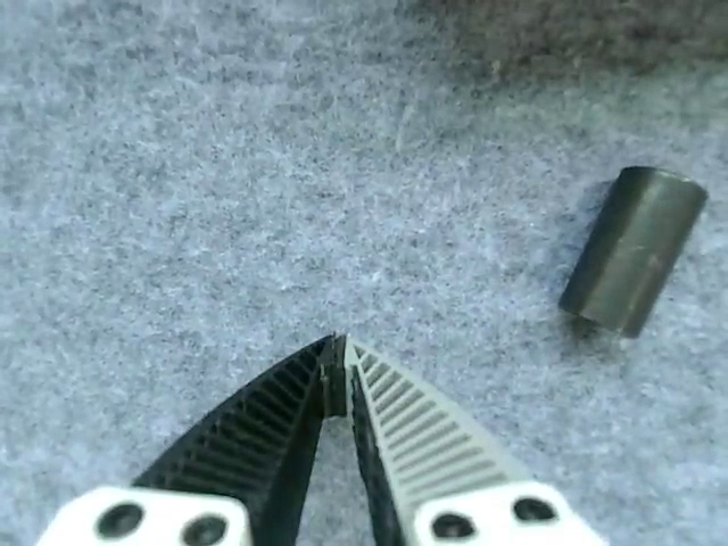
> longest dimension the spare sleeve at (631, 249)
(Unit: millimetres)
I make the spare sleeve at (631, 249) about 32 mm.
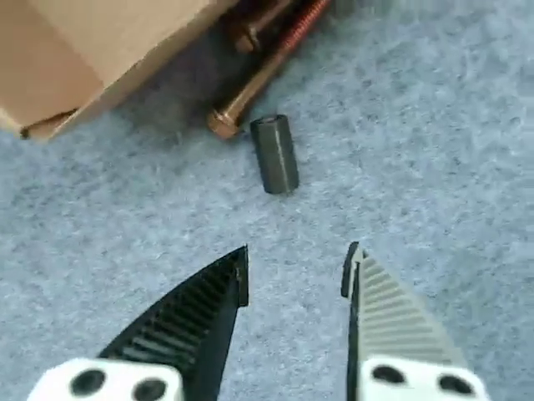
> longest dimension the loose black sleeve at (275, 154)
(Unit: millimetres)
I make the loose black sleeve at (275, 154) about 35 mm.
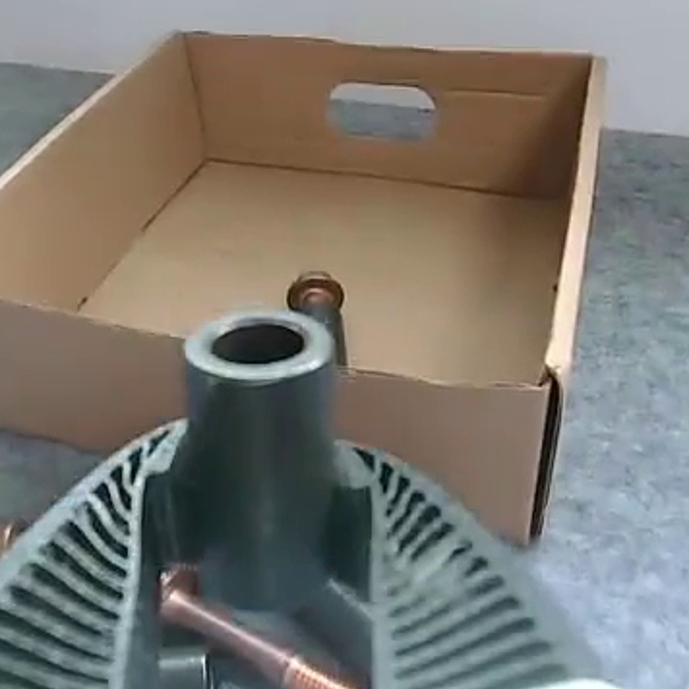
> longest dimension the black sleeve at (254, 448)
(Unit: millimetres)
I make the black sleeve at (254, 448) about 38 mm.
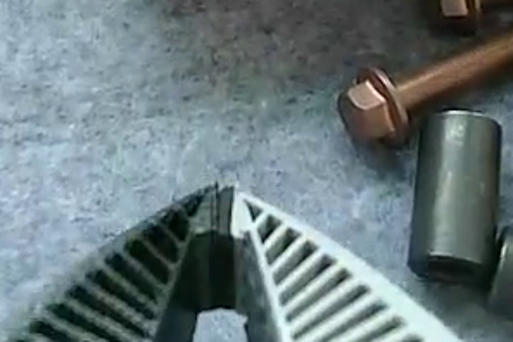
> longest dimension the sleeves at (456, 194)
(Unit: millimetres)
I make the sleeves at (456, 194) about 35 mm.
